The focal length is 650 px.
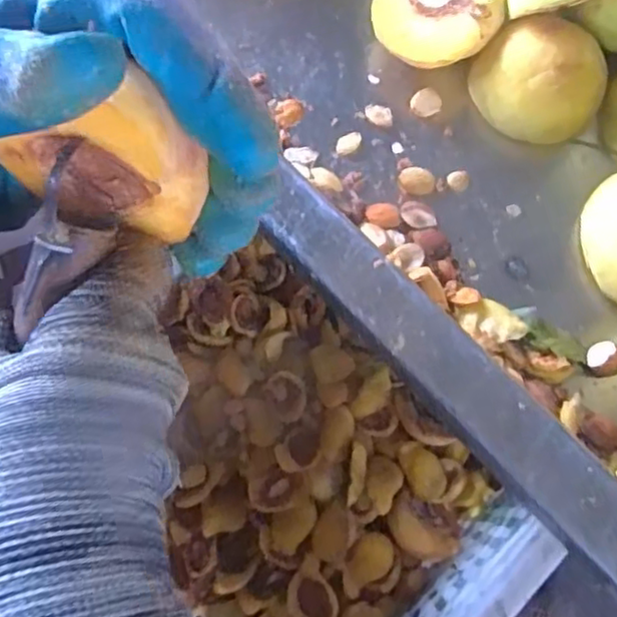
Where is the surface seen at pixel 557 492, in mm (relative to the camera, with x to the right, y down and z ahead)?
(84, 60, 229)

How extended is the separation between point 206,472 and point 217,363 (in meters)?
0.081

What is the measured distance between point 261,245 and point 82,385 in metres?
0.402

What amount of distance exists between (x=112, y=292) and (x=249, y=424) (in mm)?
339

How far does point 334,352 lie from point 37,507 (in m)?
0.379

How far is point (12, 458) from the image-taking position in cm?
16.3

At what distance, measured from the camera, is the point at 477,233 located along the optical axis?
304 millimetres

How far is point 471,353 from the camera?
0.238 m

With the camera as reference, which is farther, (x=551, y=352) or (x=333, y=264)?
(x=551, y=352)

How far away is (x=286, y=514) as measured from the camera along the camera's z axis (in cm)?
51.3

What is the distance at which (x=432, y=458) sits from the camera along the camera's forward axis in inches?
21.19

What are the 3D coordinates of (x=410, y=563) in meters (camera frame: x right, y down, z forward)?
(0.078, 0.190, 0.533)

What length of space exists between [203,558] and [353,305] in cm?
33.1

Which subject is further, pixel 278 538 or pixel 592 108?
pixel 278 538

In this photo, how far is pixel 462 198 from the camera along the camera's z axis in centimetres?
30.9

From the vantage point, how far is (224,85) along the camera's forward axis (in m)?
0.167

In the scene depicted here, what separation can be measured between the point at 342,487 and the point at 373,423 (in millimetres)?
54

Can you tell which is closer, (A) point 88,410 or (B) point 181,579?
(A) point 88,410

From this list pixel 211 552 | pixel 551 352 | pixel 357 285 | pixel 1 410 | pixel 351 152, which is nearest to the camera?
pixel 1 410

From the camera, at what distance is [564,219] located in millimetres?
307

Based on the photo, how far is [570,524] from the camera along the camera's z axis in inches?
8.92

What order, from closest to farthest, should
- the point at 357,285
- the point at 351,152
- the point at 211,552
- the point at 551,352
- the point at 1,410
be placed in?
the point at 1,410, the point at 357,285, the point at 551,352, the point at 351,152, the point at 211,552

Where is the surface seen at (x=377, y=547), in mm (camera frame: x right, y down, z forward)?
(51, 172, 516)
